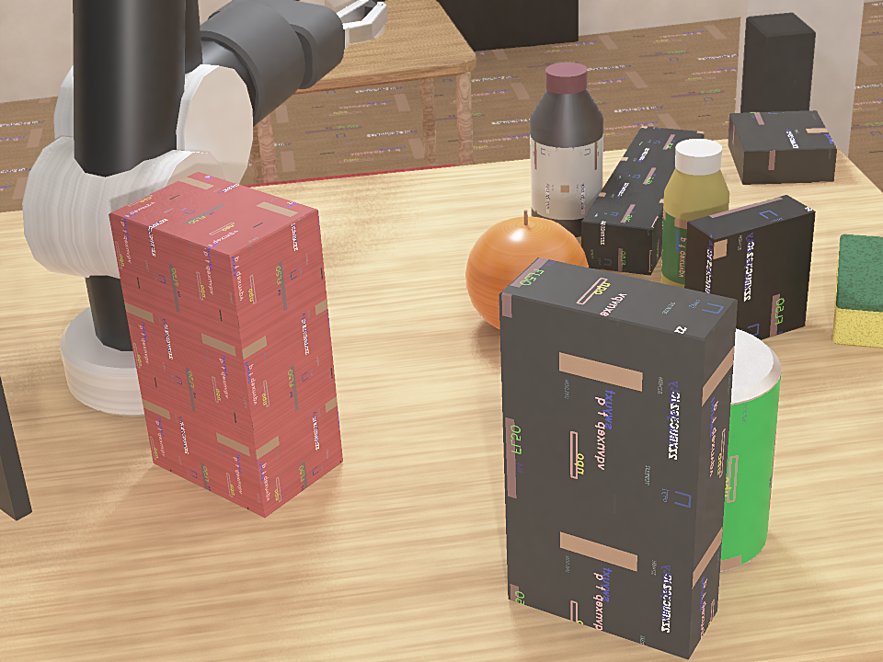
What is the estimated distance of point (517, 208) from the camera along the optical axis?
1120 mm

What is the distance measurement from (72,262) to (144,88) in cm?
11.5

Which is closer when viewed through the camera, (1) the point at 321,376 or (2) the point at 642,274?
(1) the point at 321,376

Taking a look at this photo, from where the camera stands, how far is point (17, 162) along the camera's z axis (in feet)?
11.59

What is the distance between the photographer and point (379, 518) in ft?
2.58

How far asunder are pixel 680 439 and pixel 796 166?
0.56 meters

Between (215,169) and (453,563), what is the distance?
28.9 cm

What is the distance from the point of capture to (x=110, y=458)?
33.42 inches

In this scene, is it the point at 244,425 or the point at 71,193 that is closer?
the point at 244,425

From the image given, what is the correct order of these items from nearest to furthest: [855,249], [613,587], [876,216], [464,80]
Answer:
[613,587], [855,249], [876,216], [464,80]

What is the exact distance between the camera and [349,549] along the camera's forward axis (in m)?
0.77

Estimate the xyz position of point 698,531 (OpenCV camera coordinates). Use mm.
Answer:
(116, 90, 646)

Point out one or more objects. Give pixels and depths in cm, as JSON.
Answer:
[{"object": "box", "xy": [231, 337], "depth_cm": 73.8}]

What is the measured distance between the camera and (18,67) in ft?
12.68

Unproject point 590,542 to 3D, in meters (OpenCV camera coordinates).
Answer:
(0.070, 0.099, 0.676)

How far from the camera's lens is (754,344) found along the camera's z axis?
28.15 inches

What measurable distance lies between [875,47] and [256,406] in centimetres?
354.7

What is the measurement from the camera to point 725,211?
37.35 inches
